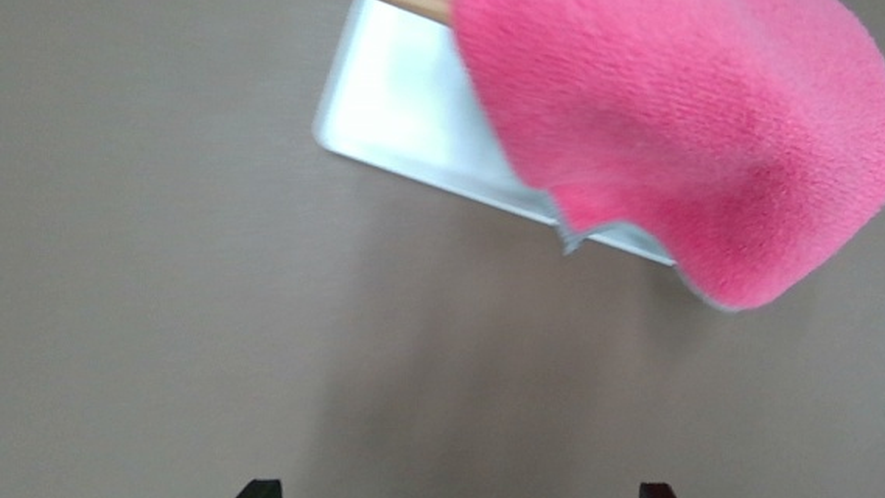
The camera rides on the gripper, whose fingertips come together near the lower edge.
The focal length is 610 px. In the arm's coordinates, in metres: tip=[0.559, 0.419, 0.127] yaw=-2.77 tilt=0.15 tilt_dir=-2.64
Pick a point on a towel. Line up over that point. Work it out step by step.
Towel: pixel (672, 84)
Spot straight below the gripper: (440, 375)
Error right in the image ≈ 0.050 m
Error up in the image ≈ 0.105 m
Image right, in the arm's axes = (cos(yaw), sin(yaw)) = (cos(-2.77), sin(-2.77)) = (-0.932, -0.363)
Image up, in the arm's axes = (-sin(yaw), cos(yaw)) = (0.363, -0.932)
Move = error right × image right + error up × image up = 0.050 × (-0.932, -0.363) + 0.105 × (0.363, -0.932) = (-0.008, -0.116) m
Goal = tip + move = (0.559, 0.419) + (-0.008, -0.116) = (0.551, 0.303) m
Distance to move = √((-0.008)² + (-0.116)²) = 0.116 m
Lined up before the move (within 0.02 m)? 0.116 ≥ 0.02, so no
